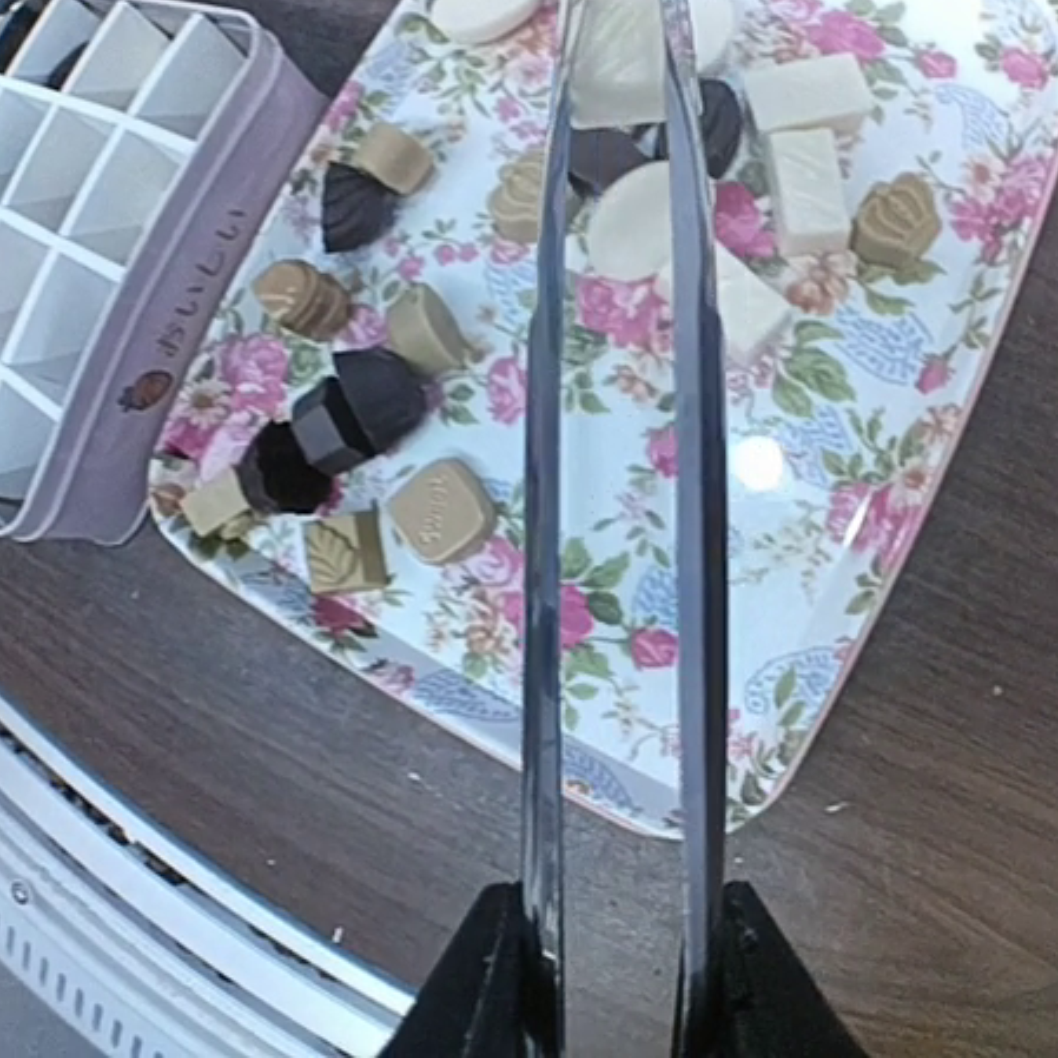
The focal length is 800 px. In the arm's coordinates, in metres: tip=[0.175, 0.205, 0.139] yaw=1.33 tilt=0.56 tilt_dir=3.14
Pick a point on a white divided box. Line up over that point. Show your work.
White divided box: at (53, 163)
Where the gripper would land: (684, 738)
Error right in the image ≈ -0.214 m
Error up in the image ≈ 0.192 m
Image right, in the arm's axes = (cos(yaw), sin(yaw)) = (cos(1.33), sin(1.33)) = (0.238, 0.971)
Image up, in the arm's axes = (-sin(yaw), cos(yaw)) = (-0.971, 0.238)
Move = error right × image right + error up × image up = -0.214 × (0.238, 0.971) + 0.192 × (-0.971, 0.238) = (-0.237, -0.162) m
New position = tip + move = (0.175, 0.205) + (-0.237, -0.162) = (-0.062, 0.043) m
Distance to move = √((-0.237)² + (-0.162)²) = 0.287 m
Lined up already (within 0.02 m)? 0.287 ≥ 0.02, so no
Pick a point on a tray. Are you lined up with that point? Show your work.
Tray: at (847, 420)
Where the gripper would land: (684, 738)
Error right in the image ≈ 0.048 m
Error up in the image ≈ 0.087 m
Image right, in the arm's axes = (cos(yaw), sin(yaw)) = (cos(1.33), sin(1.33)) = (0.238, 0.971)
Image up, in the arm's axes = (-sin(yaw), cos(yaw)) = (-0.971, 0.238)
Move = error right × image right + error up × image up = 0.048 × (0.238, 0.971) + 0.087 × (-0.971, 0.238) = (-0.073, 0.067) m
New position = tip + move = (0.175, 0.205) + (-0.073, 0.067) = (0.102, 0.272) m
Distance to move = √((-0.073)² + 0.067²) = 0.099 m
Lined up (within 0.02 m)? 0.099 ≥ 0.02, so no
